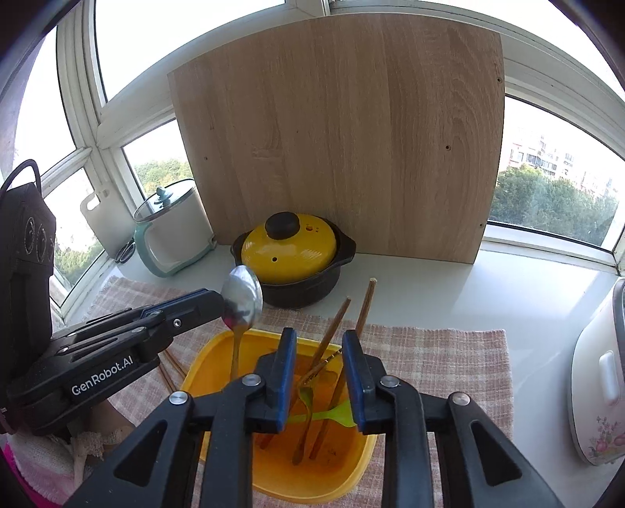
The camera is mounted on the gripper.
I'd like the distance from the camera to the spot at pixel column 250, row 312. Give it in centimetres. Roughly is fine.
15
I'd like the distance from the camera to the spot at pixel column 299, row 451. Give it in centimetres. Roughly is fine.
21
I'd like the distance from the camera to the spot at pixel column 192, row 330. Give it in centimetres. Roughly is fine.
36
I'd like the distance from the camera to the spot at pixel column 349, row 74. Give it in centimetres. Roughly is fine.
24
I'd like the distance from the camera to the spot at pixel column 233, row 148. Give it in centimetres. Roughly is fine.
36
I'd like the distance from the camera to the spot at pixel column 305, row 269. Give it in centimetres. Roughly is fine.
32
